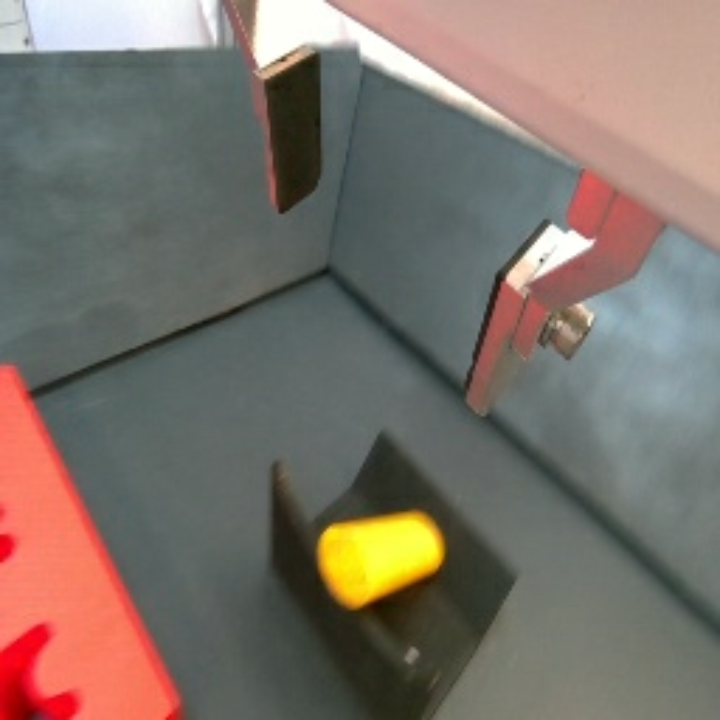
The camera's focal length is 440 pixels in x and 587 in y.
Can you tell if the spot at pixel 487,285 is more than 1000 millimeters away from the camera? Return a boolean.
false
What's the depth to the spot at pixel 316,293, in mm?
511 millimeters
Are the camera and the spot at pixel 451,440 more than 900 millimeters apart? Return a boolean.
false
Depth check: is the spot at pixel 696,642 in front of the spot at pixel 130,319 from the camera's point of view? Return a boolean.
true
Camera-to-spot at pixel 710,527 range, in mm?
324 millimeters
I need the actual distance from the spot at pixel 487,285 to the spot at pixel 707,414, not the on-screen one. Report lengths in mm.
194 millimeters
